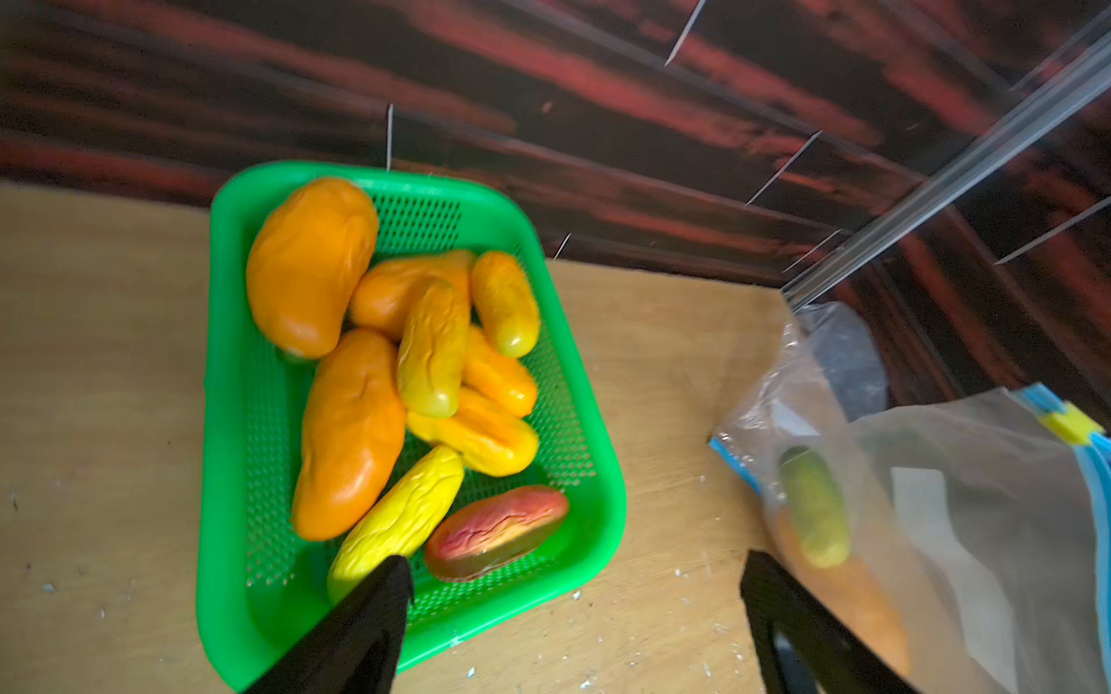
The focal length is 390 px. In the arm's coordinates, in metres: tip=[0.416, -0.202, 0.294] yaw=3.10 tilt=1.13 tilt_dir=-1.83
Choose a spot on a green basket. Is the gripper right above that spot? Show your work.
Green basket: at (232, 421)
Going straight down, the gripper lands at: (438, 616)
Gap right in the image ≈ -0.140 m
Gap up in the image ≈ 0.090 m
Image right, in the arm's axes = (cos(yaw), sin(yaw)) = (cos(3.10), sin(3.10)) = (-0.999, 0.042)
Image up, in the arm's axes = (-sin(yaw), cos(yaw)) = (-0.042, -0.999)
Move = gap right × image right + gap up × image up = -0.140 × (-0.999, 0.042) + 0.090 × (-0.042, -0.999) = (0.136, -0.096) m
New position = tip + move = (0.416, -0.202) + (0.136, -0.096) = (0.552, -0.298) m
Distance to move = √(0.136² + (-0.096)²) = 0.166 m
Lined up (within 0.02 m)? 0.166 ≥ 0.02, so no
